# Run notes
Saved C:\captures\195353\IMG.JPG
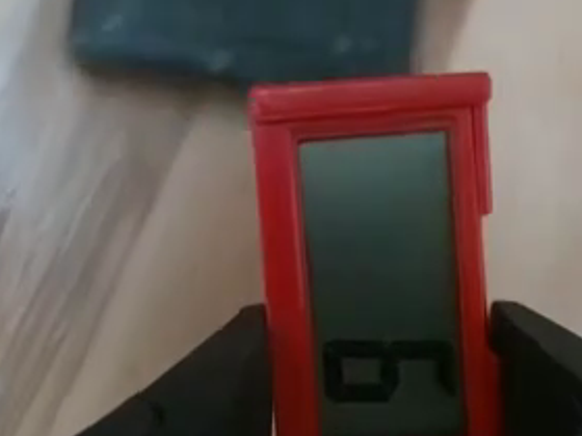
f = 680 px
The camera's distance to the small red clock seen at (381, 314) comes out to 9.8 centimeters.
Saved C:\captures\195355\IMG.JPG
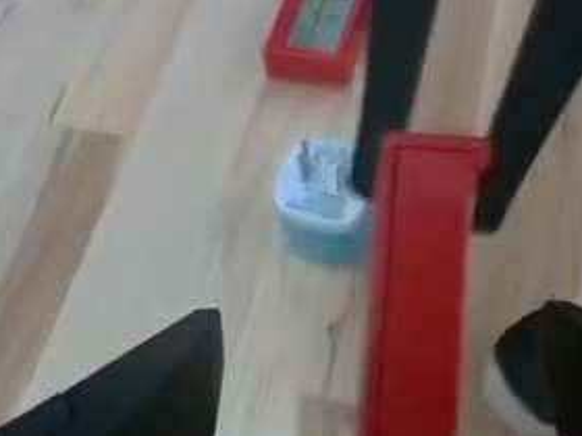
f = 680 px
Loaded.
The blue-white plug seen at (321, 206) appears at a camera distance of 21.1 centimeters.
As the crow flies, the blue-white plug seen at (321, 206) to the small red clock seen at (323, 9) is 10.8 centimeters.
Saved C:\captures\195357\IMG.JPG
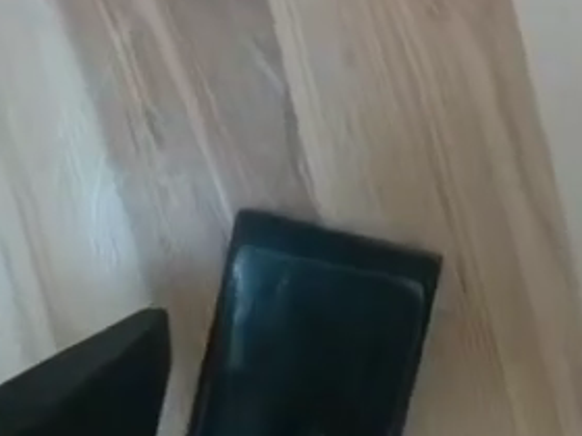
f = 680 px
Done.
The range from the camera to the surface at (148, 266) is 12.7 centimeters.
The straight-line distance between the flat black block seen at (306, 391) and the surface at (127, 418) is 3.3 centimeters.
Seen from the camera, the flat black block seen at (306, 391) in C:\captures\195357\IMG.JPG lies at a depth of 11.2 centimeters.
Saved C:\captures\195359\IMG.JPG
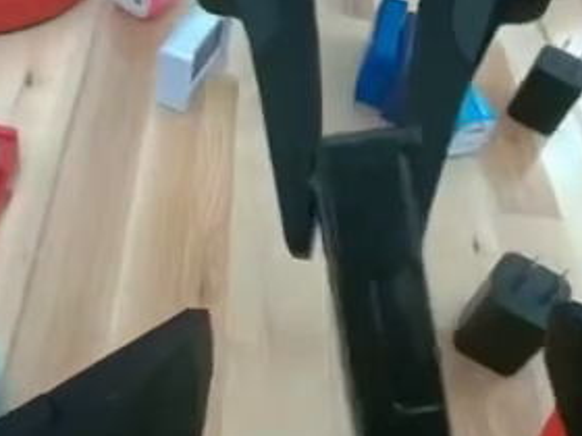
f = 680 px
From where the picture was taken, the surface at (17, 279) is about 26.6 centimeters away.
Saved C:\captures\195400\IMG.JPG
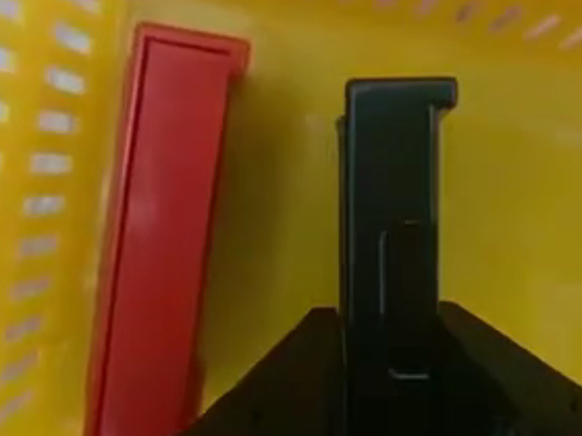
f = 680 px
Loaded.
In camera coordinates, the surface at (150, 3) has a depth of 12.2 centimeters.
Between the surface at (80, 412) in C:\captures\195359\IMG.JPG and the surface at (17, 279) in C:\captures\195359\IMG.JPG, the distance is 21.2 centimeters.
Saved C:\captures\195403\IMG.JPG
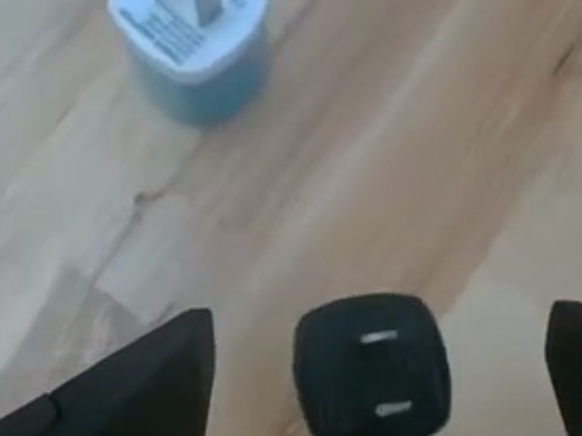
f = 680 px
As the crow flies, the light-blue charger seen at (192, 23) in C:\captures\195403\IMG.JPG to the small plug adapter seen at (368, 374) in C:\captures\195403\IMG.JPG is 8.2 centimeters.
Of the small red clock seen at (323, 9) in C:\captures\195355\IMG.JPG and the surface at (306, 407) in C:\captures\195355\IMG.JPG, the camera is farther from the small red clock seen at (323, 9) in C:\captures\195355\IMG.JPG.
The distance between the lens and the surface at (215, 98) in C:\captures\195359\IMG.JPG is 35.6 centimeters.
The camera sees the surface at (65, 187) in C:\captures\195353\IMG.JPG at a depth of 12.7 centimeters.
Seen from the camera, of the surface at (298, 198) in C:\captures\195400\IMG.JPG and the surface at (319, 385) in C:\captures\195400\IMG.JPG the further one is the surface at (298, 198) in C:\captures\195400\IMG.JPG.
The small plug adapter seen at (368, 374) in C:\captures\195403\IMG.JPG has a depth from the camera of 12.6 centimeters.
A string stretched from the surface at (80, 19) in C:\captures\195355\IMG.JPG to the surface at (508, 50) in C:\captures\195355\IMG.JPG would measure 19.0 centimeters.
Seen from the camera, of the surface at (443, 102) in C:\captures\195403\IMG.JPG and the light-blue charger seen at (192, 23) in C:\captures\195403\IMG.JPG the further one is the surface at (443, 102) in C:\captures\195403\IMG.JPG.
